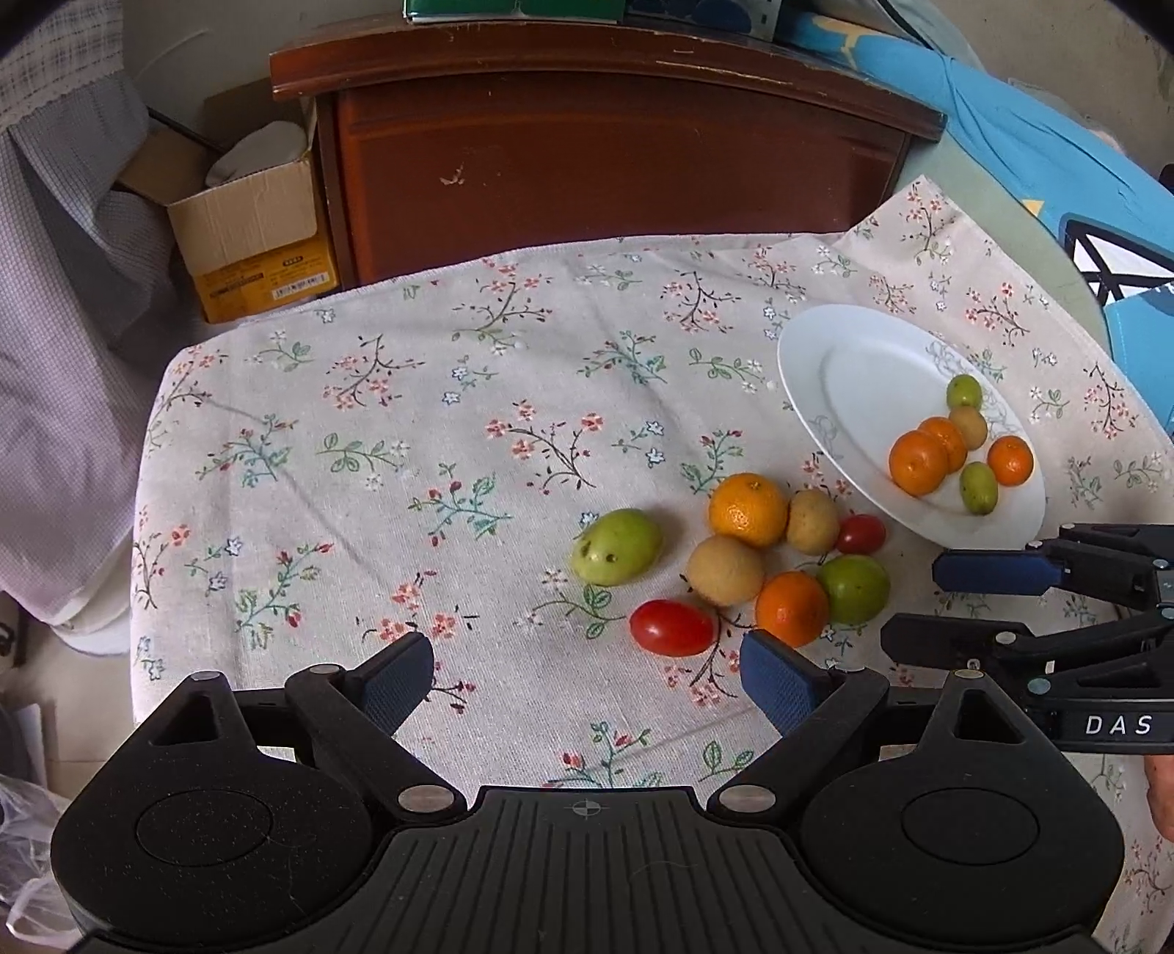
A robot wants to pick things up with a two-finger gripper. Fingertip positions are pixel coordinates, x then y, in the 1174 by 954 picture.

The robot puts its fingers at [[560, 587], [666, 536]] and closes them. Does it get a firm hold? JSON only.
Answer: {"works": true}

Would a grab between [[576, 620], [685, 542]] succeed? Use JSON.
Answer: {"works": false, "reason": "slips"}

